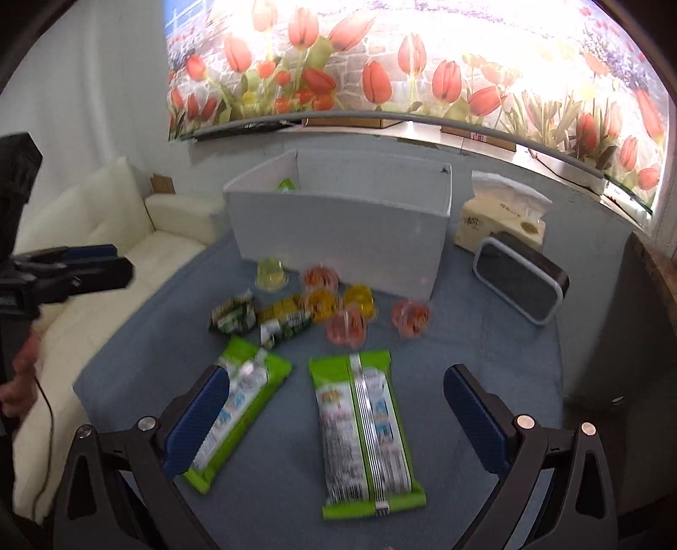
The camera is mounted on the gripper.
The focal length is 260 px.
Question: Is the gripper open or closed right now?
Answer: The gripper is open.

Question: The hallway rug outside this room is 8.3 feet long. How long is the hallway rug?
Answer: 8.3 feet

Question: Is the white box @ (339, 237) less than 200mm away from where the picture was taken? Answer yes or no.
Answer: no

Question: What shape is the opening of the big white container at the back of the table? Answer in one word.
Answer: Rectangular

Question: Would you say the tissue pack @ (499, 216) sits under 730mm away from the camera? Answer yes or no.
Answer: yes

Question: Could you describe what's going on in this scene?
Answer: A gripper with two dark jaws is over a blue-grey table holding green and white packets, small wrapped items and several small colourful translucent items. A large white box, a tissue pack and a dark device with a pale rim sit towards the back. Behind them are a cream sofa and a window covering printed with red tulips, and part of another dark device and a hand show at the left.

